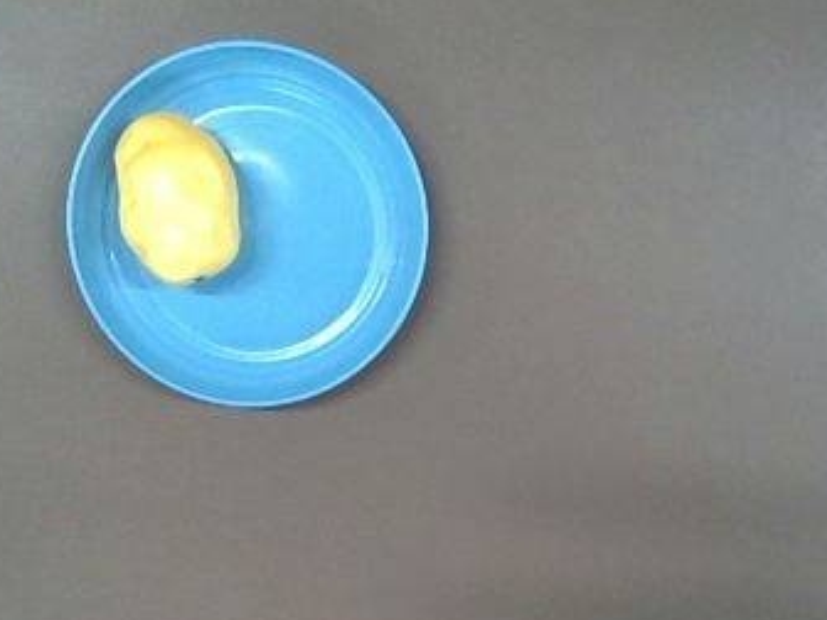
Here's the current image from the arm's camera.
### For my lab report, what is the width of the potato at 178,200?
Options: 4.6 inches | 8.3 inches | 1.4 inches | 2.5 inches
2.5 inches

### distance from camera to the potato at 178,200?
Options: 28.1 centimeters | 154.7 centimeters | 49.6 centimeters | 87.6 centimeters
49.6 centimeters

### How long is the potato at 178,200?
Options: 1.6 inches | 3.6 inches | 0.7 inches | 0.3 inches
3.6 inches

